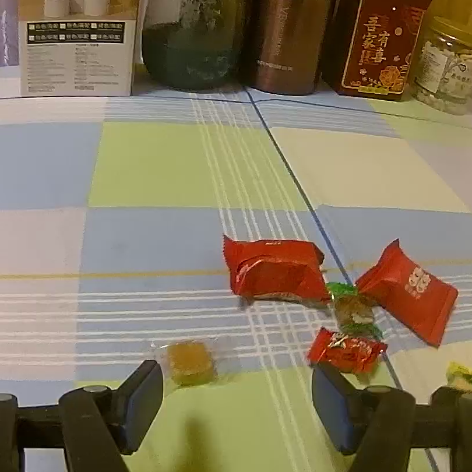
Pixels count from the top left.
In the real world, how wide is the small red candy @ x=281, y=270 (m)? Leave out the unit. 0.035
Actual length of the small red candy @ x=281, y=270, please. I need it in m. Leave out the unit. 0.055
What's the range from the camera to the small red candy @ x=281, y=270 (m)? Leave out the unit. 0.256
